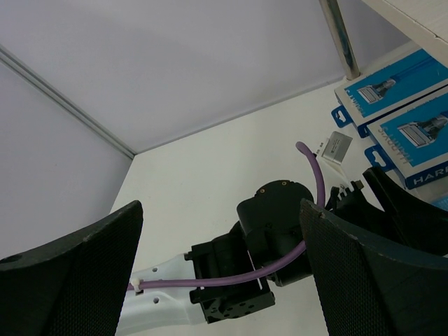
Lining my fingers up with the shelf board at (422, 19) takes a sideways move of 4 inches to the right.
The side offset from the fingertips to the box at (411, 136) works out to 11 inches to the right.
In the pointing direction, the distance still to close between the jaws and the shelf board is 3 inches.
The fingertips would come level with the box at (411, 136) after a forward move of 8 inches.
